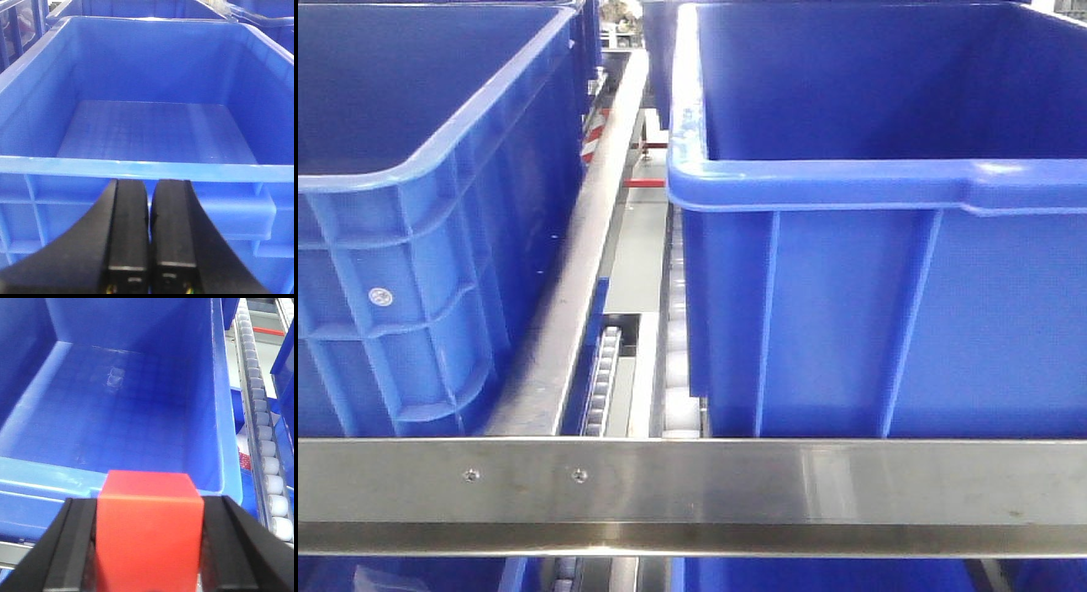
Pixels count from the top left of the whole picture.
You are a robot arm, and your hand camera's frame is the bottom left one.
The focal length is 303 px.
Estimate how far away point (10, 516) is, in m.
0.303
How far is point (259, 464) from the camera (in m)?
0.513
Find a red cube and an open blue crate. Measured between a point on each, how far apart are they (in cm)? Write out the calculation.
Red cube: at (149, 534), depth ≈ 9.2 cm
Open blue crate: at (23, 472), depth ≈ 23.6 cm
Gap across the image ≈ 9.5 cm
Depth gap = 23.6 − 9.2 = 14.4 cm
Distance = √(gap across the image² + depth gap²) = √(9.5² + 14.4²) = 17.3 cm
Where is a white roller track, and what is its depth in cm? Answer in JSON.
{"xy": [262, 439], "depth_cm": 54.4}
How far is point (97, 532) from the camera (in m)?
0.096
